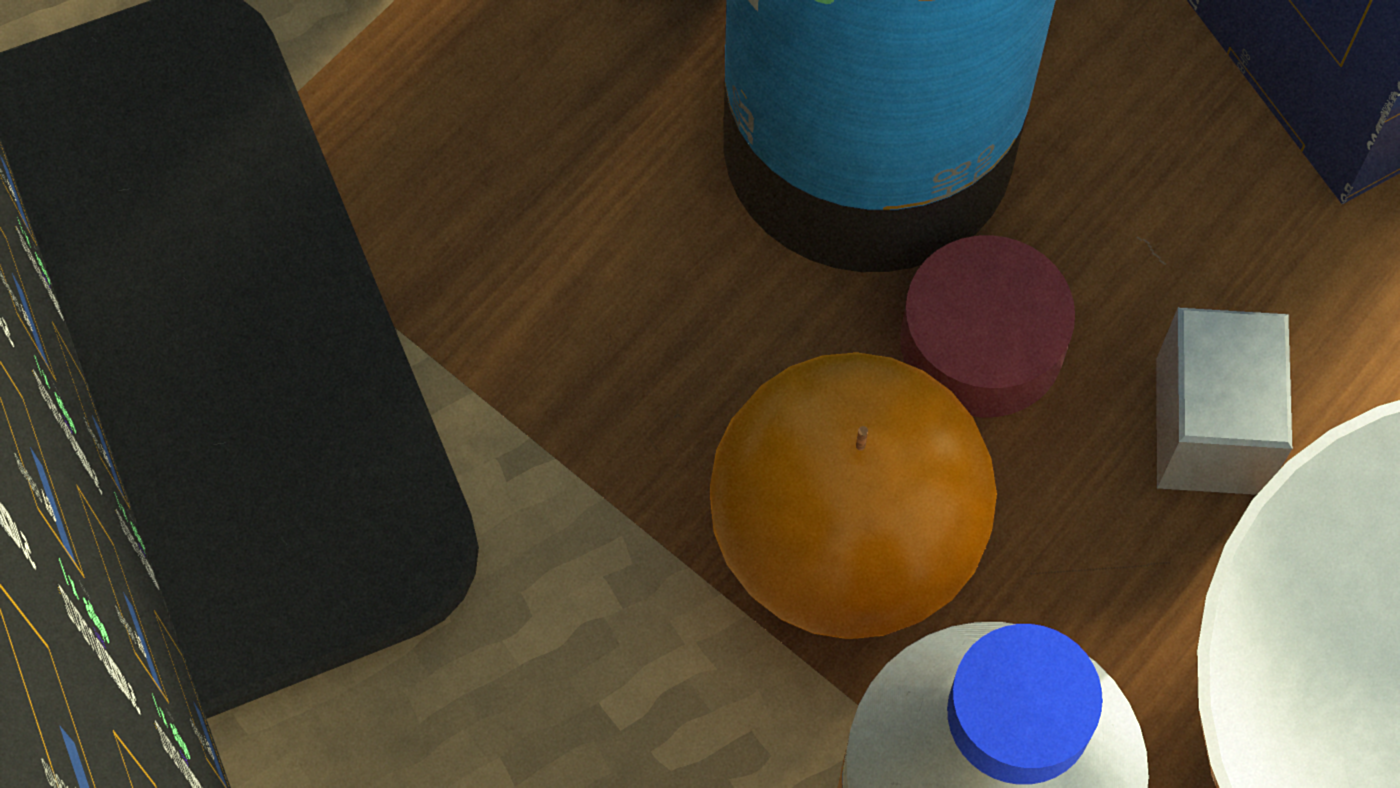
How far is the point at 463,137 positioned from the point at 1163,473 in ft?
0.757

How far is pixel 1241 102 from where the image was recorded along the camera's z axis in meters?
0.762

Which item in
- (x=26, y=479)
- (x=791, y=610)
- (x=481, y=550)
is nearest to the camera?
(x=26, y=479)

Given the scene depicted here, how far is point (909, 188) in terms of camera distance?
691 millimetres

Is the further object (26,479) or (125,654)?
(125,654)

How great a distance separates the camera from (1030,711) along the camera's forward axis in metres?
0.501

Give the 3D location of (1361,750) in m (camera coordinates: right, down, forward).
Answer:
(0.179, 0.096, 0.678)

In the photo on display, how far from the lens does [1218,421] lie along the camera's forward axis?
2.228 ft

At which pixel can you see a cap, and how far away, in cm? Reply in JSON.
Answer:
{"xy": [989, 323], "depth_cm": 70.8}

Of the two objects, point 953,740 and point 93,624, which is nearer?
point 93,624

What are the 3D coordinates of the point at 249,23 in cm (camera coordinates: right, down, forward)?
(-13.7, -11.2, 76.0)

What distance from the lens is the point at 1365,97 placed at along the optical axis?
704 mm

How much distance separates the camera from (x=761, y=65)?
663 millimetres

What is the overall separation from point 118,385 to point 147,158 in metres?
0.073

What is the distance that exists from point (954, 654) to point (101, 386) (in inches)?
11.35

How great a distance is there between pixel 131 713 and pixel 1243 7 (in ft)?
1.457

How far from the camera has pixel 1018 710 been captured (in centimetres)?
50.1

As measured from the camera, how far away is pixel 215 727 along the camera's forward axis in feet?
2.242
